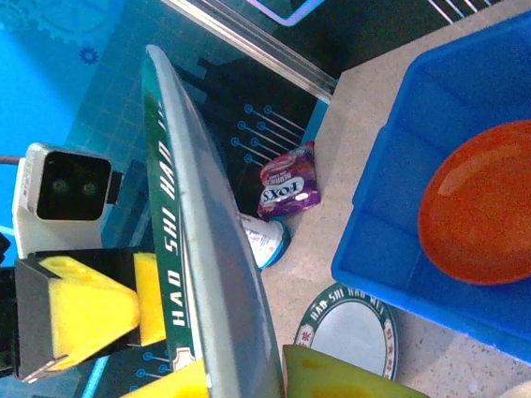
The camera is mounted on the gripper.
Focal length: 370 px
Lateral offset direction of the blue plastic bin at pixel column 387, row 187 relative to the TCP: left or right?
right
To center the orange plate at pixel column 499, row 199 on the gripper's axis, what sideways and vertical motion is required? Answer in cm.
right by 20.7, then down by 5.0
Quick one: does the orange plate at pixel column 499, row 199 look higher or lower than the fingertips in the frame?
higher
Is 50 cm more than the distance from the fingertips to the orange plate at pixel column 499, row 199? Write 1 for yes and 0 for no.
1
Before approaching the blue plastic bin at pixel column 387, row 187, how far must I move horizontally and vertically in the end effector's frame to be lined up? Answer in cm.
right by 11.9, then down by 5.5
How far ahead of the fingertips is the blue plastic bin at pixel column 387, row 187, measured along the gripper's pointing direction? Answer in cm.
28.0
